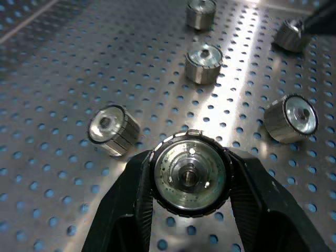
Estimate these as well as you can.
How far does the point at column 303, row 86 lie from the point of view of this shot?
23.9 cm
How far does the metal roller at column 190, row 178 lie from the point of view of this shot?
8.9 cm
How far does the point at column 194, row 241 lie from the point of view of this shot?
16.0 cm
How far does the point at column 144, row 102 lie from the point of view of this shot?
23.1 cm
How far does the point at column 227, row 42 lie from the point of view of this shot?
28.1 cm
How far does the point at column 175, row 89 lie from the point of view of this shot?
24.1 cm
